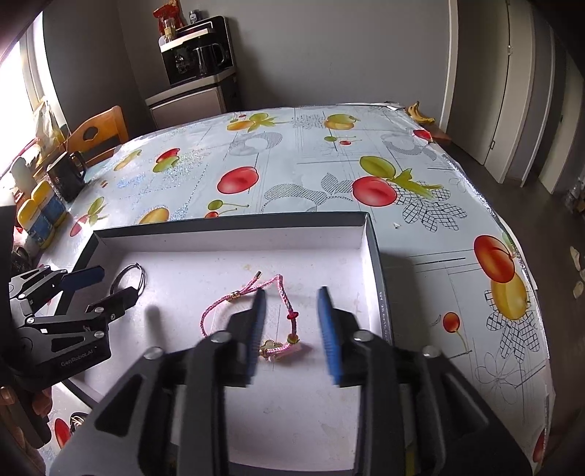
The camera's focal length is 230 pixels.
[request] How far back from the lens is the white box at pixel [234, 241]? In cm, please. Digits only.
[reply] 18.9
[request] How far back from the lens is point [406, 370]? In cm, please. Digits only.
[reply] 6.6
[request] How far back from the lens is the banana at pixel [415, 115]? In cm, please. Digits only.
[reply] 82.6
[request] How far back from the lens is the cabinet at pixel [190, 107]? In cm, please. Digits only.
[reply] 83.8
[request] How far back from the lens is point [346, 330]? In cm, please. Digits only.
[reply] 8.6
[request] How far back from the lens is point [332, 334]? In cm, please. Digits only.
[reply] 8.3
